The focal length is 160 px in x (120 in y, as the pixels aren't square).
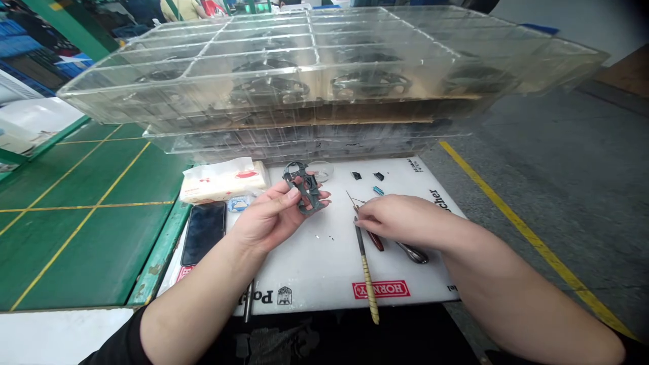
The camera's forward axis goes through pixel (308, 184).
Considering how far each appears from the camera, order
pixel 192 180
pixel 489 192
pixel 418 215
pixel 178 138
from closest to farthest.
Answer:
pixel 418 215 → pixel 178 138 → pixel 192 180 → pixel 489 192

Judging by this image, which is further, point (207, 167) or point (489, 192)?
point (489, 192)

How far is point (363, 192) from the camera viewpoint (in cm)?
37.0

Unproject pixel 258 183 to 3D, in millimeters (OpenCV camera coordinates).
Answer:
(-104, -3, 333)

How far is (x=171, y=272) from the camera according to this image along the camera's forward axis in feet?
0.996

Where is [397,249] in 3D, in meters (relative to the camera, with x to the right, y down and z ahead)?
(0.162, 0.158, 0.291)

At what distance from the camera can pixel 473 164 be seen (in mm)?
1372

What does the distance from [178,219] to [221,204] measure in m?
0.114

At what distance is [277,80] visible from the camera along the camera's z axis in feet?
0.641

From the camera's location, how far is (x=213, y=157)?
350mm

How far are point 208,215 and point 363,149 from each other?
41.2 centimetres

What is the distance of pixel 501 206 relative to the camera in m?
1.181

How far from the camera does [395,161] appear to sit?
429 millimetres

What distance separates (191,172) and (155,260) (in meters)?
0.248

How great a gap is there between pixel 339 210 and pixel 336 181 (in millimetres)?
99

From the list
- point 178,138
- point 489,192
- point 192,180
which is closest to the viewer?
point 178,138

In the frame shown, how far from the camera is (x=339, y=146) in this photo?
1.112 feet

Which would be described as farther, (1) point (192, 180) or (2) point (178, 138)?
(1) point (192, 180)

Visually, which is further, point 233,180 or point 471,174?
point 471,174

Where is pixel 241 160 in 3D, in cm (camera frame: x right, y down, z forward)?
(-14.6, -6.8, 34.4)

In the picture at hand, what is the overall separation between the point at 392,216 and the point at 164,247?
452 mm

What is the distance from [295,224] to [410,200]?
0.183 m

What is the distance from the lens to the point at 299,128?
0.280 m
